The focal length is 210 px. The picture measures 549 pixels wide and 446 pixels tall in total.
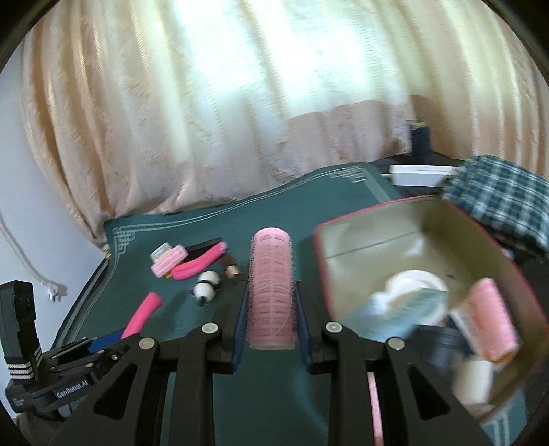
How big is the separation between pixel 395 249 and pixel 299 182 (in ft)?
0.999

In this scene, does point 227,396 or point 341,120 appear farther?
point 341,120

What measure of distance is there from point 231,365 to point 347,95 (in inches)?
21.12

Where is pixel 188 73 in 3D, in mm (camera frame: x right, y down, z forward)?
(-169, -332, 316)

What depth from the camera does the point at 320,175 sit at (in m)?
0.475

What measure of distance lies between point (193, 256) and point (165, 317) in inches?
5.12

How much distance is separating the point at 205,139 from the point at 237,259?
267 mm

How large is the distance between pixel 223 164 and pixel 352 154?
1.055ft

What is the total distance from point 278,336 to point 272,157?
42.7 centimetres

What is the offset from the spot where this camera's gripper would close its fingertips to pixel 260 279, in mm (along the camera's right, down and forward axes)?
(-6, -11, -13)

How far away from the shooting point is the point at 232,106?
0.364 meters

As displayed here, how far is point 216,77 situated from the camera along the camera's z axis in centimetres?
32.2

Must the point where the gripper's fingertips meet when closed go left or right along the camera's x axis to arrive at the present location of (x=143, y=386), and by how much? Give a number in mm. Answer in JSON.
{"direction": "left", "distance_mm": 40}

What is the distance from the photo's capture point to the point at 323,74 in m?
0.365

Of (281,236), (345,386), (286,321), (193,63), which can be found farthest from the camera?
(193,63)

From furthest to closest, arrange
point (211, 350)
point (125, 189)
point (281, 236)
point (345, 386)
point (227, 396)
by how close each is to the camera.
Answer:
point (125, 189), point (227, 396), point (281, 236), point (211, 350), point (345, 386)

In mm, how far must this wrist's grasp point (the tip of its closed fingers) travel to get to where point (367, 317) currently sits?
88

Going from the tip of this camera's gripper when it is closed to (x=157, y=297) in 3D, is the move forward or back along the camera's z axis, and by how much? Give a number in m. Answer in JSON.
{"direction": "forward", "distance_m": 0.063}

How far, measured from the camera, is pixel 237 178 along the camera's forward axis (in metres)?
0.492

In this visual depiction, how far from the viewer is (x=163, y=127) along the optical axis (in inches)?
16.13

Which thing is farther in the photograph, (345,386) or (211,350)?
(211,350)

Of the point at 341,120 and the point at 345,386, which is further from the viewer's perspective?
the point at 341,120

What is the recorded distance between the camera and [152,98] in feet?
1.152

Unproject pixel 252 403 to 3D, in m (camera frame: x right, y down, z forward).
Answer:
(-0.017, 0.161, 0.152)

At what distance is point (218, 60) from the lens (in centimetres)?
29.9

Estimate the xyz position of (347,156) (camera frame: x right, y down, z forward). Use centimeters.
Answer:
(19.9, -19.8, 49.1)

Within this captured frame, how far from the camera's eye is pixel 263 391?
0.161 m
